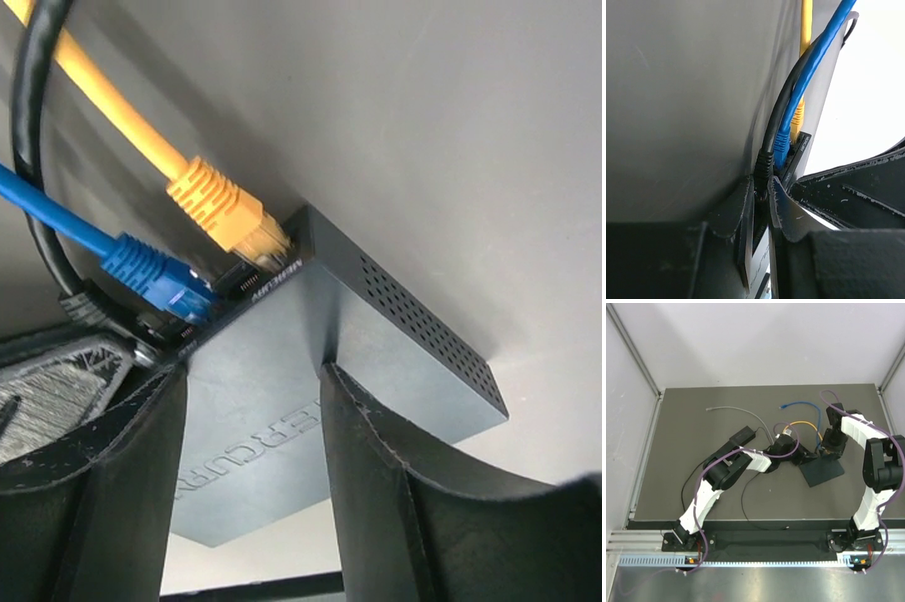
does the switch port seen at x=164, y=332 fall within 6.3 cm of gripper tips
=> Yes
